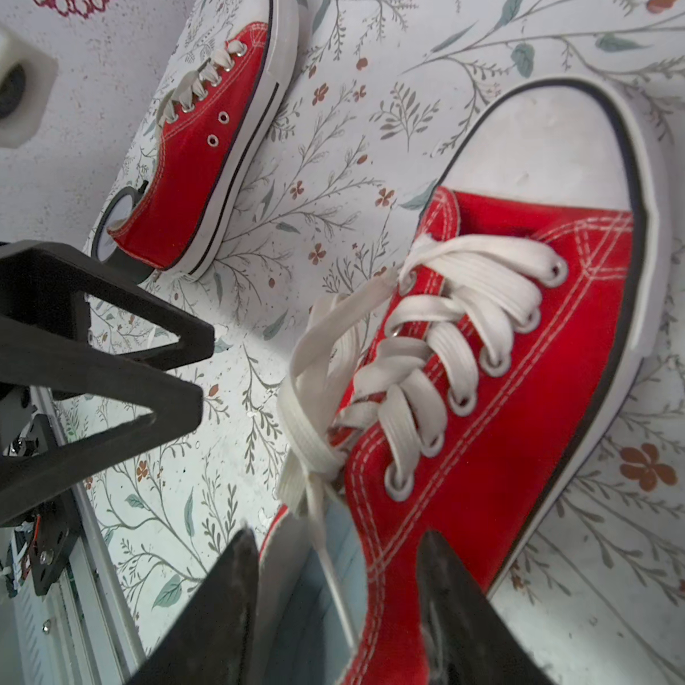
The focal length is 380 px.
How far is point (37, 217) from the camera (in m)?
0.570
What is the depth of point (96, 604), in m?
0.296
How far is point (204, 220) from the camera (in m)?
0.312
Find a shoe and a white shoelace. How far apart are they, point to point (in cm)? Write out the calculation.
Shoe: pixel (480, 398), depth: about 11.7 cm
White shoelace: pixel (191, 87), depth: about 30.4 cm
Difference across the image: about 25.7 cm
Depth difference = 30.4 - 11.7 = 18.7 cm
Distance = sqrt(difference across the image^2 + depth difference^2) = sqrt(25.7^2 + 18.7^2) = 31.8 cm
